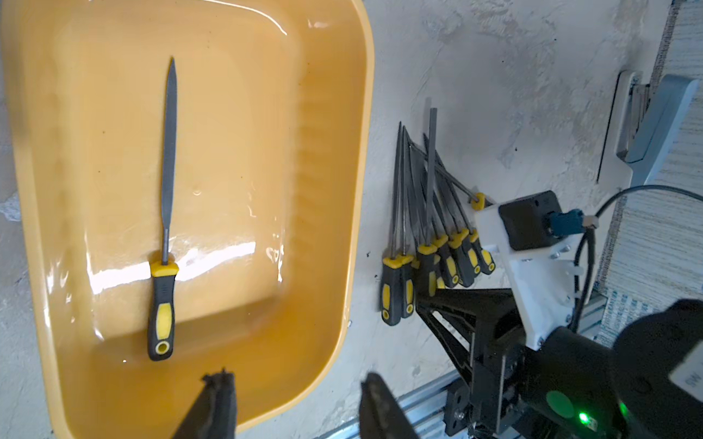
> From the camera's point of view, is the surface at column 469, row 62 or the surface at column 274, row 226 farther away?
surface at column 469, row 62
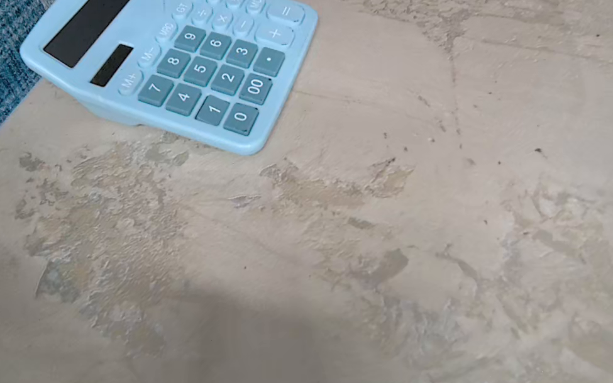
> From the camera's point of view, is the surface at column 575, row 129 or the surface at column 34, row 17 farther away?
surface at column 34, row 17
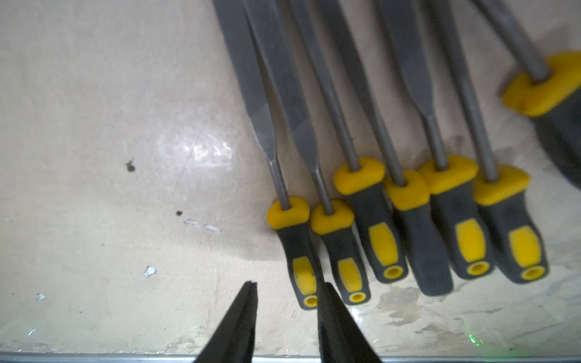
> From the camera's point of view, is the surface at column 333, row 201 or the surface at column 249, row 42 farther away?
surface at column 333, row 201
